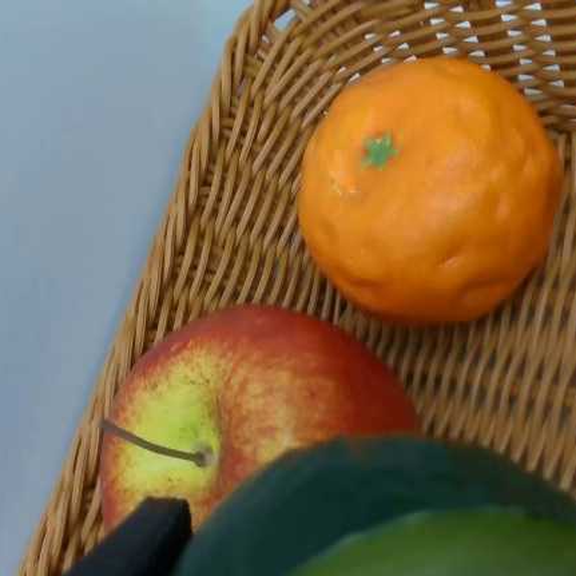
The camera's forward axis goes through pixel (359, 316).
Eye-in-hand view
### With the camera at the origin and axes x right, y down, z forward, what are the coordinates of the orange tangerine in millimetres?
(15, -29, 181)

### position of the red apple wrt camera, x right, y down, z forward, units millimetres?
(-25, 18, 170)

